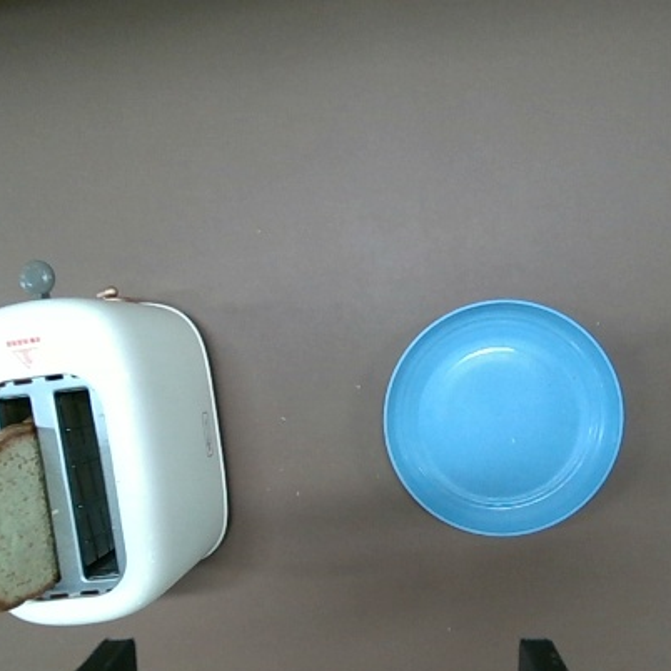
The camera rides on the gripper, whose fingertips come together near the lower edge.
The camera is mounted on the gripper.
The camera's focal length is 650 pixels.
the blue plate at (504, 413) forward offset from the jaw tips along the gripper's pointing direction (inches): 15.4
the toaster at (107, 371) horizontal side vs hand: left
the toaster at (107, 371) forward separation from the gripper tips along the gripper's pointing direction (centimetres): 26.0
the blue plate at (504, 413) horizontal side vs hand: right
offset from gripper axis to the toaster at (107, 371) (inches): left 6.3 / up 2.5
